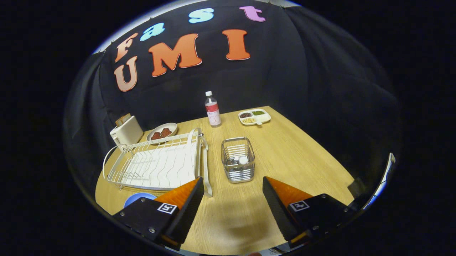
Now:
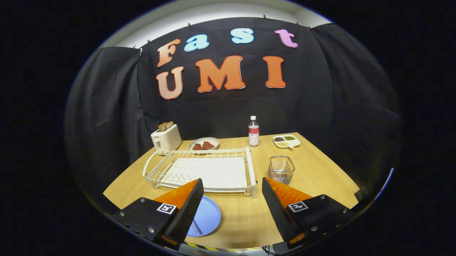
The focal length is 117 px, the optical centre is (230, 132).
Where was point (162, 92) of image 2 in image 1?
[120, 85]
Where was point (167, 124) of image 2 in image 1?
[124, 117]
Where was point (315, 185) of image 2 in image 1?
[294, 173]
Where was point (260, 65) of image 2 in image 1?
[219, 39]
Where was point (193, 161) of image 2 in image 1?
[149, 154]
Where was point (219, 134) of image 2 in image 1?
[179, 118]
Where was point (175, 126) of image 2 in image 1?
[132, 117]
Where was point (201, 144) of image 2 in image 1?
[159, 132]
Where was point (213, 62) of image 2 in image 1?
[166, 44]
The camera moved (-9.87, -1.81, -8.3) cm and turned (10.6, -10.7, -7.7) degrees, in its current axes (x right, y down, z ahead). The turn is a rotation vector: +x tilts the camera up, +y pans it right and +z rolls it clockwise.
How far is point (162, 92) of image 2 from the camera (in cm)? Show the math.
Match in image 1: (120, 85)
Lens distortion: too large to triangulate
Depth ≈ 78.5 cm
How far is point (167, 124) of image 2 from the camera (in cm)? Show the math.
Match in image 1: (124, 117)
Lens distortion: too large to triangulate
Depth ≈ 64.3 cm
